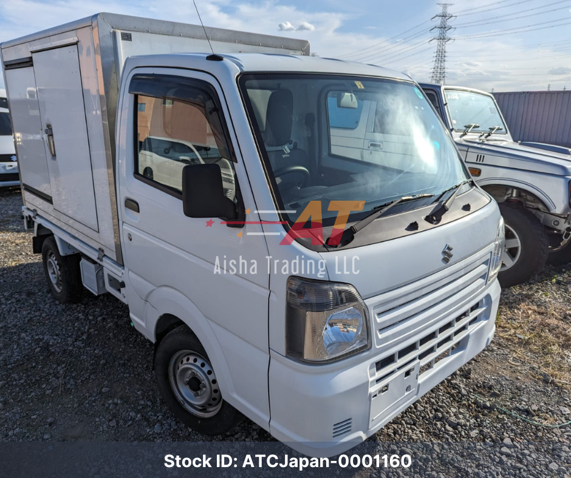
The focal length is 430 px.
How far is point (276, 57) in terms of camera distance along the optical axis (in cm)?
259

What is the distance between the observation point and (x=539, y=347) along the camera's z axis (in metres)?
3.90

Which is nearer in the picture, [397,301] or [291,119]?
[397,301]

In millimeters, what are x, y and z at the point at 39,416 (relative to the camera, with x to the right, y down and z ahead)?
(-1751, 1266, 3068)

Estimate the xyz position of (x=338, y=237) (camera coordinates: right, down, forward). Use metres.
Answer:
(0.24, -0.01, 1.98)

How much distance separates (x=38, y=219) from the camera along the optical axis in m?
4.77

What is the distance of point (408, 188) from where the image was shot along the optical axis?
255 centimetres

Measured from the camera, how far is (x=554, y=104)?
15383 mm

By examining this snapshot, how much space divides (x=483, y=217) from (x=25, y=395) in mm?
3524

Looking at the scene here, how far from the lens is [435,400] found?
3.18m

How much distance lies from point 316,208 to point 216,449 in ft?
5.62

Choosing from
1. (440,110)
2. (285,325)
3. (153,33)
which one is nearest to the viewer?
(285,325)

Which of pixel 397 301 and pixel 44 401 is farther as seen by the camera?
pixel 44 401

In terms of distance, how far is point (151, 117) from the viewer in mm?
2709

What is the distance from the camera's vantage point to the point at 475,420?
3.01 m

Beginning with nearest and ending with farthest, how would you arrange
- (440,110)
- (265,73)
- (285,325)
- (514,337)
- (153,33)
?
(285,325), (265,73), (153,33), (514,337), (440,110)

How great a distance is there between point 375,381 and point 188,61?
1989mm

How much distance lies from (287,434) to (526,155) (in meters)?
4.44

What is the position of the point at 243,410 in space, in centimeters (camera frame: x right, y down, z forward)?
(-22, 90, 226)

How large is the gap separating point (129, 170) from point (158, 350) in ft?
4.02

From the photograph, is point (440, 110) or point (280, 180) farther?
point (440, 110)

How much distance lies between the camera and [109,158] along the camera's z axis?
309 centimetres

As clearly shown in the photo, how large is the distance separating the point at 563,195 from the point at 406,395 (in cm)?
368
